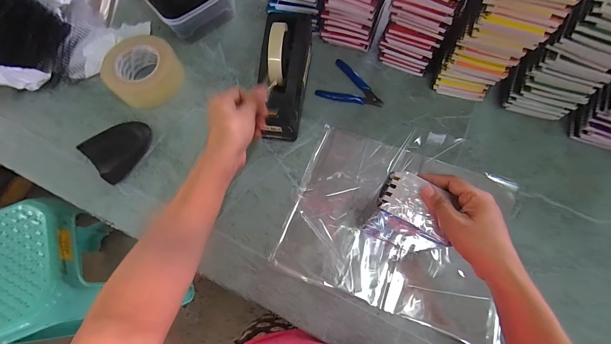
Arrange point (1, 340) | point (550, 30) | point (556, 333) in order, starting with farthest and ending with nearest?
point (1, 340)
point (550, 30)
point (556, 333)

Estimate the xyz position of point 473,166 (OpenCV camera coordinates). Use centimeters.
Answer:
(27.9, -0.9, 46.5)

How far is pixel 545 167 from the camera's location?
1.522 feet

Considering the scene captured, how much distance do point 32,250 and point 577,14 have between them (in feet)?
3.806

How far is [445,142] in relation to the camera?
0.482 m

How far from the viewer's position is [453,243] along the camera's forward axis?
29.0 centimetres

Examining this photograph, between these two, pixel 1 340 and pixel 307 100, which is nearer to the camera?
pixel 307 100

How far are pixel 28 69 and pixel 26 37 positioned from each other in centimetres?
8.7

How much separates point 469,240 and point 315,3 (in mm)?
480

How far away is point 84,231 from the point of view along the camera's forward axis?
81.4cm

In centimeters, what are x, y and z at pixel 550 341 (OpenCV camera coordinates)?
(21.0, 14.5, 24.0)

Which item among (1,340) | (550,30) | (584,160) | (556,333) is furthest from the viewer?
(1,340)

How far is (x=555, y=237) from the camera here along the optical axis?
42.9 cm

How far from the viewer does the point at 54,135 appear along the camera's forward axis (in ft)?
1.716

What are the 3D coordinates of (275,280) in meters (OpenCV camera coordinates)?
(-0.046, 0.164, 0.423)

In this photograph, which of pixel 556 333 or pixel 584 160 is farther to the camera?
pixel 584 160

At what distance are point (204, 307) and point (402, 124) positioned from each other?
1.165m

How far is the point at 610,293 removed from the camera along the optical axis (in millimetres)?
397

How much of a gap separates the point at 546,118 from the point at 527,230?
0.682 feet

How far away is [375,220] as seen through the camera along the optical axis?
430 millimetres

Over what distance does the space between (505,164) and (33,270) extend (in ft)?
3.489

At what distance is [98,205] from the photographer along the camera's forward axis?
47.3 centimetres

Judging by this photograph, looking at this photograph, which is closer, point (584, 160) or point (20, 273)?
point (584, 160)
